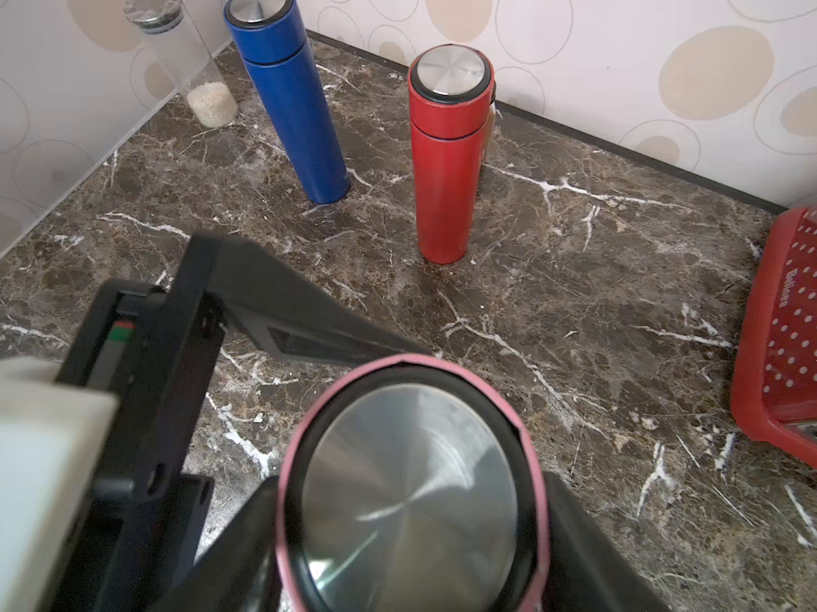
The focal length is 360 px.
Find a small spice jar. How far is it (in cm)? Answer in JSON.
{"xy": [154, 9], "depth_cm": 42.8}
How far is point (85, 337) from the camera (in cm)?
9.6
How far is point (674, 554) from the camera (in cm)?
32.5
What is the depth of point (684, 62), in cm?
42.6
